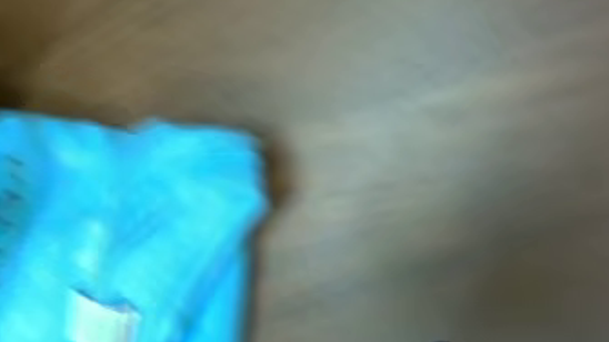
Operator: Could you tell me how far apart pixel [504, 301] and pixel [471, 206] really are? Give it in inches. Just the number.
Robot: 1.7
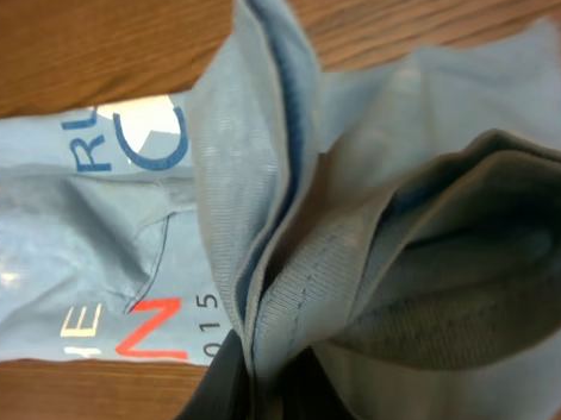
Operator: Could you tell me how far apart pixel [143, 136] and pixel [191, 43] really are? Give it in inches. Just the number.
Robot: 2.8
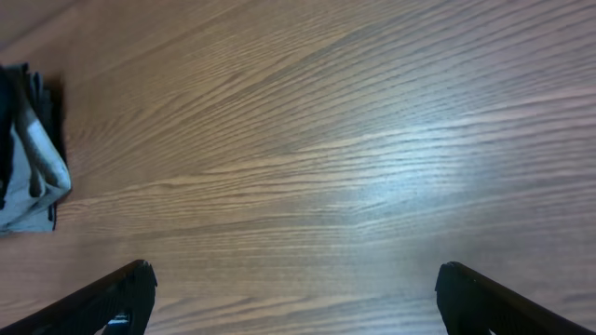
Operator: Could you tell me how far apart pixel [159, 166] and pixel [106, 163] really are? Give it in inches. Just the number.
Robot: 4.8
